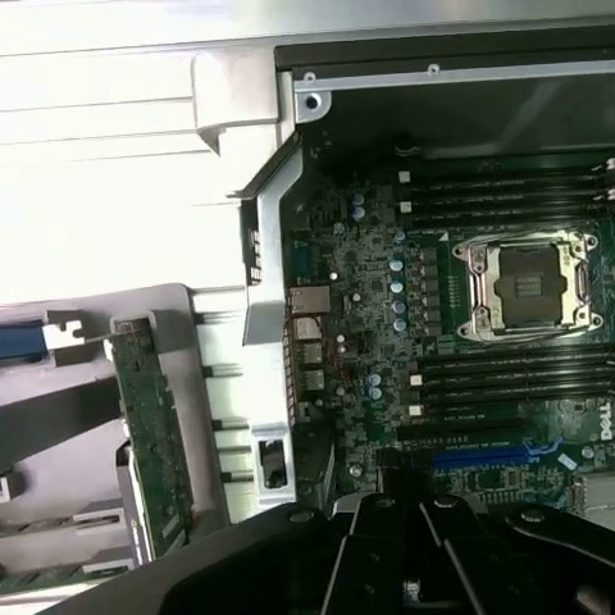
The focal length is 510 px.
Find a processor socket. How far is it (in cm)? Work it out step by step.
Pixel: (531, 288)
Endpoints: (470, 290), (588, 283)
Size in the image = √((588 − 470)² + (290 − 283)²) = 118 px
Actual size ≈ 8.3 cm
Distance from the camera = focal length × actual size / size in the image = 510 × 8.3 / 118 = 35.9 cm
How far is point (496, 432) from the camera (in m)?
0.356
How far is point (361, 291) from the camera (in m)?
0.354
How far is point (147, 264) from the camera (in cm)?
37.1
